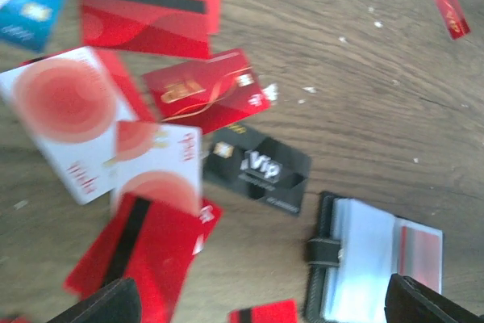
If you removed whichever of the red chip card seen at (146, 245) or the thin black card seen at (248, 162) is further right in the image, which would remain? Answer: The red chip card
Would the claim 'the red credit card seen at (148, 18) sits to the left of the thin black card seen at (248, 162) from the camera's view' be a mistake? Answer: No
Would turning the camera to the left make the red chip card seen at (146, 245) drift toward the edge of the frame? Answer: No
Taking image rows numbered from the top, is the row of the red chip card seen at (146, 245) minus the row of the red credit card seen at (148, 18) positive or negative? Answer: Positive
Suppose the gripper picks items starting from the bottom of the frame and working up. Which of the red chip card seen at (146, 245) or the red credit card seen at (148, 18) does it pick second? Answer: The red credit card
